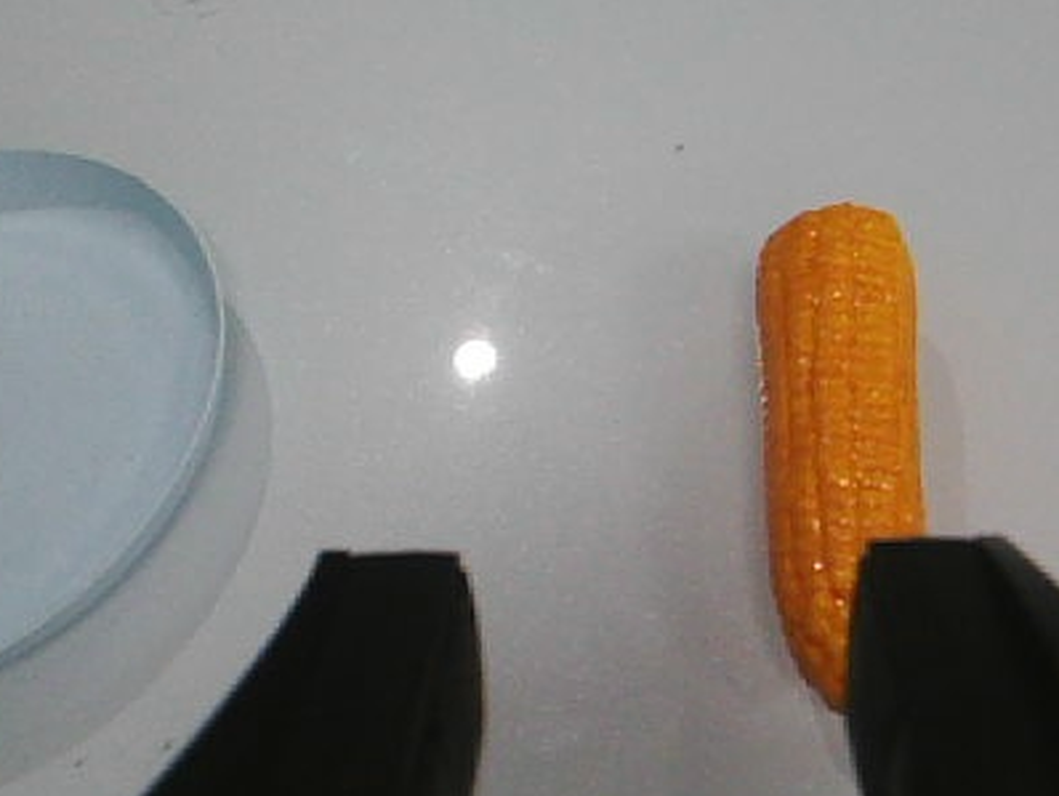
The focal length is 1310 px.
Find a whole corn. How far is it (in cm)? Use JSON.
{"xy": [839, 323], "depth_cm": 33.9}
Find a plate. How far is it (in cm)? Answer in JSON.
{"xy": [11, 328], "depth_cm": 42.3}
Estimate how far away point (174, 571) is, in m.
0.371
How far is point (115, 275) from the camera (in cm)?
43.0
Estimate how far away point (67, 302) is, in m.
0.426
